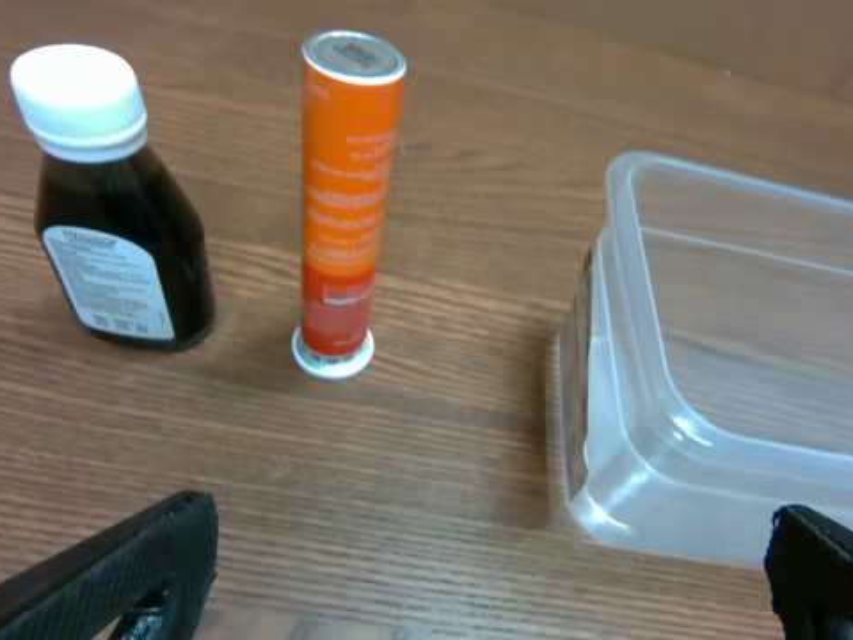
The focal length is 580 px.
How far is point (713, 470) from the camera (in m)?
0.16
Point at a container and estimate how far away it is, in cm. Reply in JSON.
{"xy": [805, 349], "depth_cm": 33.0}
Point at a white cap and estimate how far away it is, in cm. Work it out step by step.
Location: (75, 88)
Opposite edges: (63, 44), (97, 162)
Apparent size = √((97 − 63)² + (162 − 44)²) = 123 px
Physical size ≈ 3.5 cm
Distance from the camera = focal length × physical size ÷ apparent size = 580 × 3.5 ÷ 123 = 16.5 cm
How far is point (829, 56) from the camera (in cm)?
56.3
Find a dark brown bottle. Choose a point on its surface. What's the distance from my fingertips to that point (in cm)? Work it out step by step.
Where the fingertips would meet: pixel (485, 526), depth ≈ 9.5 cm
Dark brown bottle: pixel (119, 230), depth ≈ 18.3 cm
Ahead = object depth − fingertip depth = 18.3 − 9.5 = 8.8 cm
Right of the fingertips ≈ -11.8 cm
Down from the fingertips ≈ -6.3 cm
Straight-line distance = √(ahead² + right² + down²) = √(8.8² + (-11.8)² + (-6.3)²) = 16.0 cm
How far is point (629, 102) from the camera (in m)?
0.47
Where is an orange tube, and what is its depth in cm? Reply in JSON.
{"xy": [356, 68], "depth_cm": 14.9}
